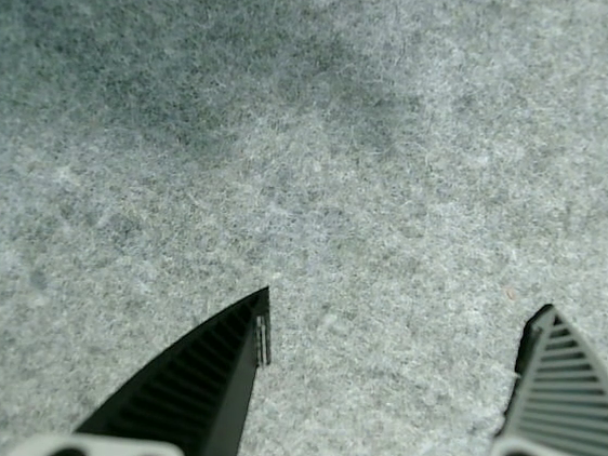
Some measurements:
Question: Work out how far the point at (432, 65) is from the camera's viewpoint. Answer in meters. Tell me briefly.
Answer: From the viewpoint of this photo, the point at (432, 65) is 0.148 m away.

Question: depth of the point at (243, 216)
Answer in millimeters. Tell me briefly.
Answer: From where the picture was taken, the point at (243, 216) is about 152 mm away.

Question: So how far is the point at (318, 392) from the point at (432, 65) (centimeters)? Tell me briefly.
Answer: The distance from the point at (318, 392) to the point at (432, 65) is 11.2 cm.

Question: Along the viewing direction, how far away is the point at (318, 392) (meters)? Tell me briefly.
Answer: From the lens, the point at (318, 392) is about 0.170 m away.

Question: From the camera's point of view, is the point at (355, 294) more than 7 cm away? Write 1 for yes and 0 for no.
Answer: 1

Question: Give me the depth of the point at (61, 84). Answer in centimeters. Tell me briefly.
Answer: The camera is separated from the point at (61, 84) by 13.5 cm.

